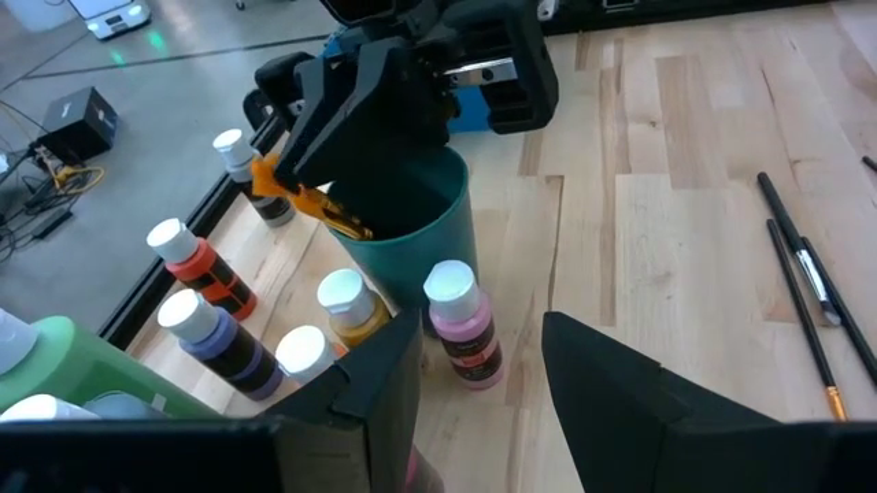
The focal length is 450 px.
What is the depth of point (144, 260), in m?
1.896
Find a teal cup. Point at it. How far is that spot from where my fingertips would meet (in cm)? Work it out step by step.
Where the fingertips would meet: pixel (483, 328), depth: about 11.0 cm
Teal cup: pixel (409, 199), depth: about 26.0 cm
Ahead = object depth - fingertip depth = 26.0 - 11.0 = 15.0 cm
Right of the fingertips: about -3.0 cm
Down from the fingertips: about -4.9 cm
Total distance = sqrt(ahead^2 + right^2 + down^2) = sqrt(15.0^2 + (-3.0)^2 + (-4.9)^2) = 16.1 cm
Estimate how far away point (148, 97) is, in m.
3.068
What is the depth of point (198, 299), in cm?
26.7
